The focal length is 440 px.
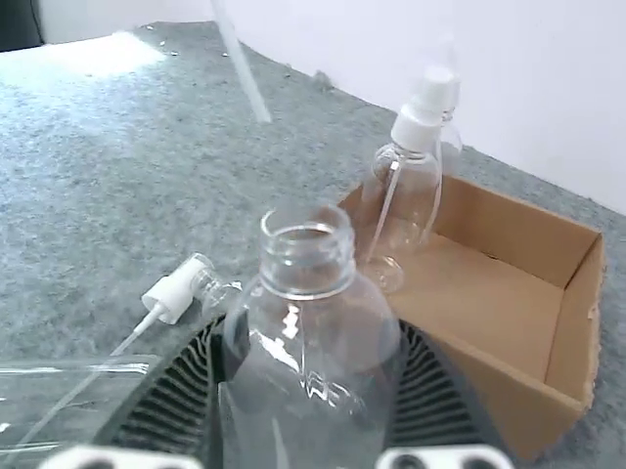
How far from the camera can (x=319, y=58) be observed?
550mm

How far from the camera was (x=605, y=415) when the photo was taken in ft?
0.785

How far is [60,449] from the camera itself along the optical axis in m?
0.192

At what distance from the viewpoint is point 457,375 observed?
95 mm

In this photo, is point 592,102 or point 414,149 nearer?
point 414,149

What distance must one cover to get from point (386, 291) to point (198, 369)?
7.86 inches

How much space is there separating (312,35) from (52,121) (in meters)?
0.308

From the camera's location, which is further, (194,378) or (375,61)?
(375,61)

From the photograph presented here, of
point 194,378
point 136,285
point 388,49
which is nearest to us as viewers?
point 194,378

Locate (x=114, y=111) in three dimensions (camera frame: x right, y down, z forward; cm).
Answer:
(-20.1, -11.9, 42.8)

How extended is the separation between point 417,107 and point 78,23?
3.269ft

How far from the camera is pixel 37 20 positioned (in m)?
1.076

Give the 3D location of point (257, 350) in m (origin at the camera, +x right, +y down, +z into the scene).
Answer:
(-0.016, 0.028, 0.106)

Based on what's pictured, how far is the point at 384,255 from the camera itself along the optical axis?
310mm

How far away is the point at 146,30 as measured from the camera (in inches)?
24.01

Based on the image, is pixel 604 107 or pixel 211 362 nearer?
pixel 211 362

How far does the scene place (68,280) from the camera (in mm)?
263

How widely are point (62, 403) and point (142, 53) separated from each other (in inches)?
18.51

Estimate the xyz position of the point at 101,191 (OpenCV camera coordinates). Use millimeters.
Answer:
(-165, -32, 331)

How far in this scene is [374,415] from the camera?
0.355 feet

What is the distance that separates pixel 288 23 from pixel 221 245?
38.0 centimetres

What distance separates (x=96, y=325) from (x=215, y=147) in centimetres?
21.0

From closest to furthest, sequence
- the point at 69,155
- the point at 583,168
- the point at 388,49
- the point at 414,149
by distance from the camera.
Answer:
the point at 414,149 < the point at 69,155 < the point at 583,168 < the point at 388,49
